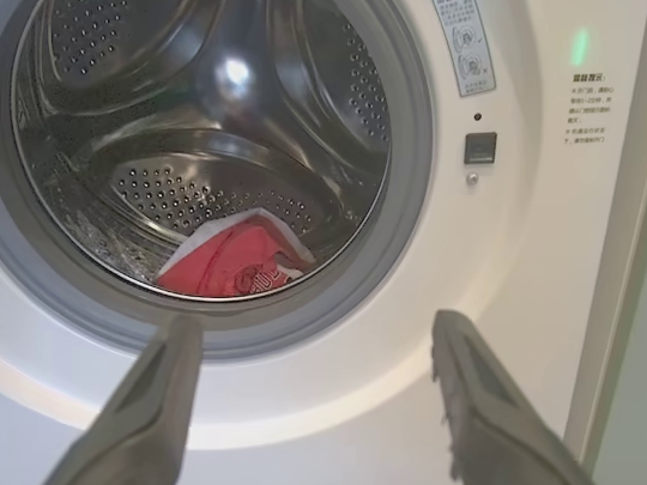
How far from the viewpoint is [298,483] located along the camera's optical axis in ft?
1.774

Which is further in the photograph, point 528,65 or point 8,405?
point 8,405

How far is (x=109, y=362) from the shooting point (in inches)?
19.30

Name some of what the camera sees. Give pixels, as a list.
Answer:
- washing machine (233,71)

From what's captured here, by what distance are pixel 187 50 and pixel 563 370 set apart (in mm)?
551

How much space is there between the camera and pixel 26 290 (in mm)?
456

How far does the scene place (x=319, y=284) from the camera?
487 millimetres

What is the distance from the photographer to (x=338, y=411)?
20.20 inches

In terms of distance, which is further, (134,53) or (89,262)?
(134,53)

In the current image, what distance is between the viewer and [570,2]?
365mm

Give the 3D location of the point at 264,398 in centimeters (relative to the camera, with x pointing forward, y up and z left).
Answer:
(51.6, -13.7, 5.2)

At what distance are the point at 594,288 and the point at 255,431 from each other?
0.313 meters

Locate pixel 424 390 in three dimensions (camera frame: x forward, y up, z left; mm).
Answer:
(496, -126, -85)

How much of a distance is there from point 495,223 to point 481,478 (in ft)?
1.265

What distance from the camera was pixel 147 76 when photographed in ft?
2.402

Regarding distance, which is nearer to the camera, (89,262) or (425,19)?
(425,19)

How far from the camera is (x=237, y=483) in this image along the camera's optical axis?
0.537 meters
